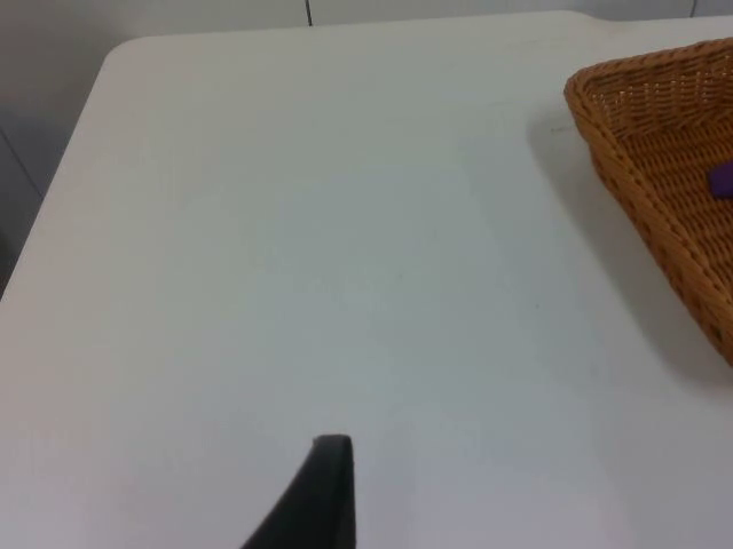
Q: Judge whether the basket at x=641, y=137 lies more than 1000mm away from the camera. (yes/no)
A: no
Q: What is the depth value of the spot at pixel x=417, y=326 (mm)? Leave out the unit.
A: 481
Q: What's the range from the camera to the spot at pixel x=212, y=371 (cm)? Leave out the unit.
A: 46.5
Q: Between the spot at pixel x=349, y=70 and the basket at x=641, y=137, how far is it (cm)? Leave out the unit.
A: 28.2
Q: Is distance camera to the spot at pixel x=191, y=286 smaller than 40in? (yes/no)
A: yes
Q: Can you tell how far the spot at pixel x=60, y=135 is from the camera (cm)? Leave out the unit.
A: 85.2
